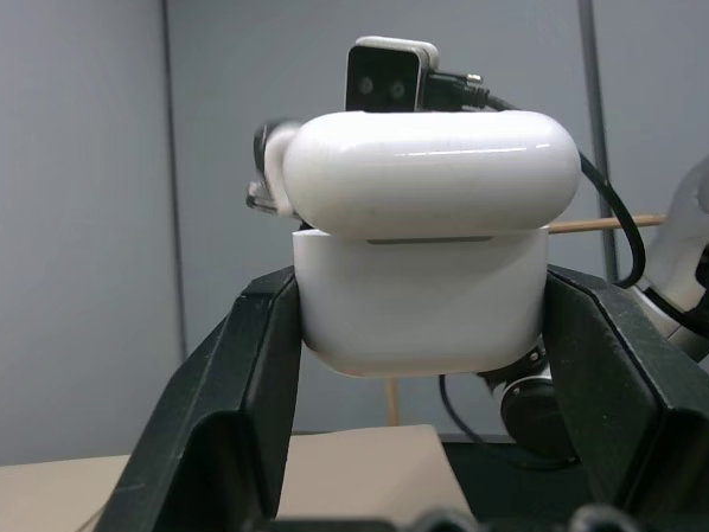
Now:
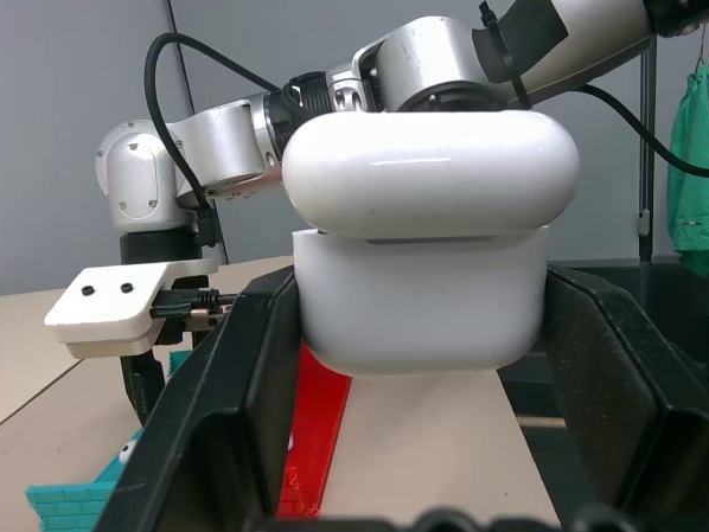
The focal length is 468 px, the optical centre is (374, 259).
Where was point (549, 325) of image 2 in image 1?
on the gripper
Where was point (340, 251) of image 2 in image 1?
moved
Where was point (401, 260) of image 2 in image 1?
moved
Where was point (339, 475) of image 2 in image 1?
out of view
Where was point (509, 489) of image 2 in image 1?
out of view
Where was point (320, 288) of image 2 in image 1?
moved
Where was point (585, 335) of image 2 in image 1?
on the gripper
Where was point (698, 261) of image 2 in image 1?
hidden
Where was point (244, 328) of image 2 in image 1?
on the gripper
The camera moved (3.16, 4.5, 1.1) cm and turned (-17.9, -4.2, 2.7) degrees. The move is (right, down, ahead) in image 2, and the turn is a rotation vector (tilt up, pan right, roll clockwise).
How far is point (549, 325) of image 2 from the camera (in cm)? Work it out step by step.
Match in image 1: it moves with the camera, so can't triangulate
Depth ~ 8.7 cm
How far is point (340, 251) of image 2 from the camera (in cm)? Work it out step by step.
Match in image 1: it moved, so can't triangulate
Depth ~ 8.5 cm
